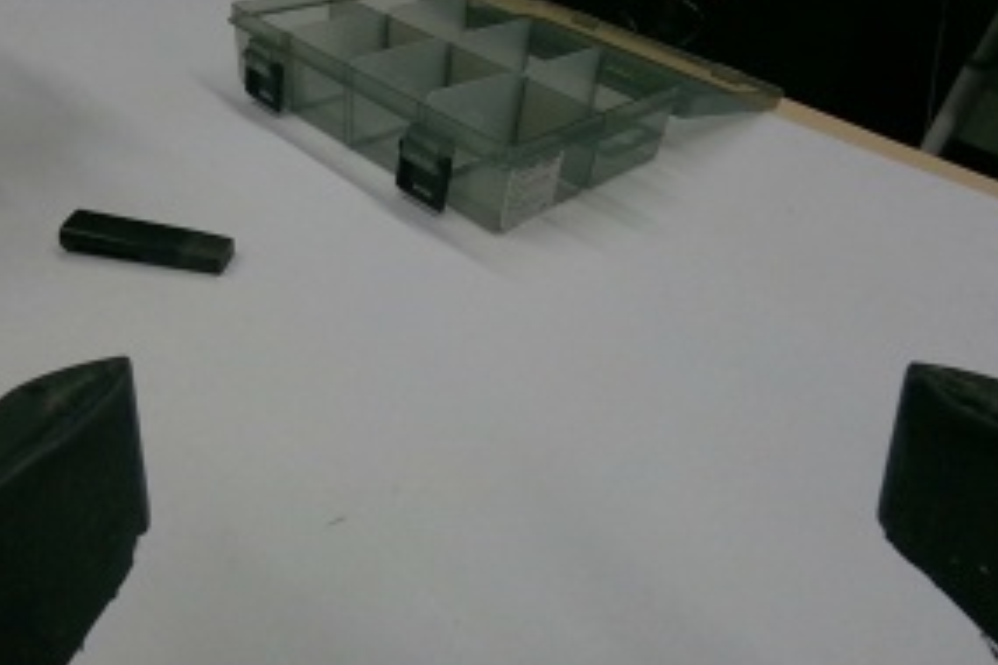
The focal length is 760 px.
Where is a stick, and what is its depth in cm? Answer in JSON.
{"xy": [145, 243], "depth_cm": 27.7}
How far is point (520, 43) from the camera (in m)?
0.415
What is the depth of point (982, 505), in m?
0.073
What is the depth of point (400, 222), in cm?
32.0
